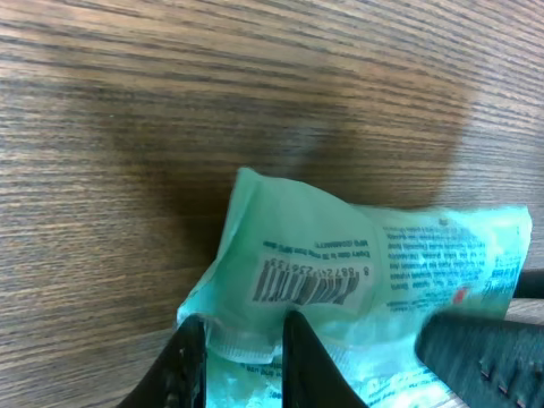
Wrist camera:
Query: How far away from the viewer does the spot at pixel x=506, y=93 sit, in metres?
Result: I'd estimate 0.164 m.
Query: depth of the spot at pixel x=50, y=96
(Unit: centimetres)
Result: Somewhere near 7.3 cm.
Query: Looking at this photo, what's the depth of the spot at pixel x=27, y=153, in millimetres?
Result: The camera is 73 mm from the spot at pixel x=27, y=153.
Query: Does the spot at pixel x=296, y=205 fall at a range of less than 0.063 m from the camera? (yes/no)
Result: No
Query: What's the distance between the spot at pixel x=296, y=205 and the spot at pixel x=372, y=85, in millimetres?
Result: I'd say 56 mm.
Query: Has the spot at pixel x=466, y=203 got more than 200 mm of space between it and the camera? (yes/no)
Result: No
